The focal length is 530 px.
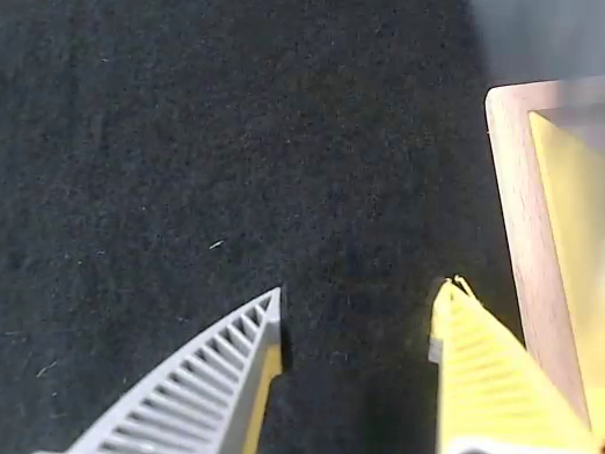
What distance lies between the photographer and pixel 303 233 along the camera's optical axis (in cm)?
16.1

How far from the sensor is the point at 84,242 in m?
0.171

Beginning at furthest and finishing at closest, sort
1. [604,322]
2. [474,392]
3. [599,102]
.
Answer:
1. [599,102]
2. [604,322]
3. [474,392]

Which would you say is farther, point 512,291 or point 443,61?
point 443,61

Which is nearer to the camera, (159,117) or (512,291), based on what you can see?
(512,291)

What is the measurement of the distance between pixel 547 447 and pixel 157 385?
64 mm

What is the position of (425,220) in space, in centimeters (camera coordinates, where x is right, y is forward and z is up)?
(3.7, 15.7, 0.2)

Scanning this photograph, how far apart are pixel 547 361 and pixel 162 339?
10.7cm

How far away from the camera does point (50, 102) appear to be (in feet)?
0.627

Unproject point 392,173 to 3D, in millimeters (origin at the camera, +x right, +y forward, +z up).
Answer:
(28, 164, 17)

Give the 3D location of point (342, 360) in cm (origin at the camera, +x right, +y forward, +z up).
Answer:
(1.1, 14.8, -3.7)

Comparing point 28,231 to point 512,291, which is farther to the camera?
point 28,231

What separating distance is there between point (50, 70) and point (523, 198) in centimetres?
17.1

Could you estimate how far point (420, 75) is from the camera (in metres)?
0.174

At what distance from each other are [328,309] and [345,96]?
0.234 feet

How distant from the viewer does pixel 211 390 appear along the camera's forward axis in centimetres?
9.4

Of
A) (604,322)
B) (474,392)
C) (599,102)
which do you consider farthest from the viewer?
(599,102)

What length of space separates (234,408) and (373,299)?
0.070 metres

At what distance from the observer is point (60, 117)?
18.8cm

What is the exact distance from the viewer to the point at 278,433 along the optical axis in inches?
5.68

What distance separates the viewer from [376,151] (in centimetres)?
16.7

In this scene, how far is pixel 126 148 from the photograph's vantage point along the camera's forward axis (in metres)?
0.180

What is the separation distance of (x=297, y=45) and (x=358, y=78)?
0.026 m
